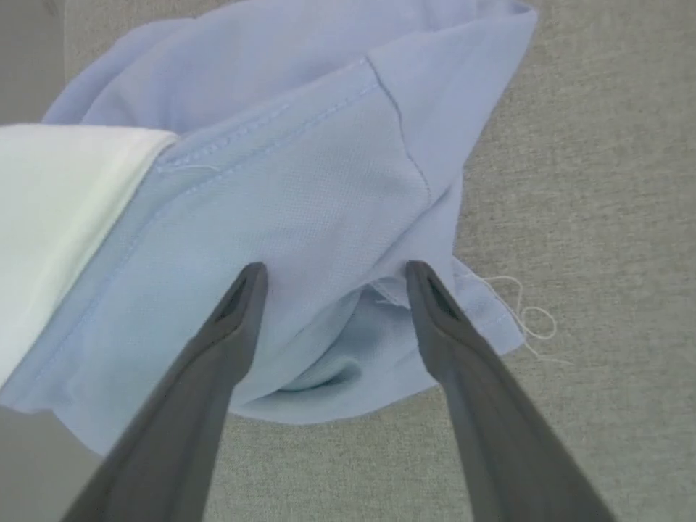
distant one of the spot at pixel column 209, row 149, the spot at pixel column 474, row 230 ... The spot at pixel column 474, row 230.
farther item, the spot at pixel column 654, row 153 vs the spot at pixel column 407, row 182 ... The spot at pixel column 654, row 153.
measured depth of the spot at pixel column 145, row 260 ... 4.1 in.
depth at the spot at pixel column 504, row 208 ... 5.6 in.
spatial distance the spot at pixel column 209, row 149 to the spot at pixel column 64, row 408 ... 4.4 in.
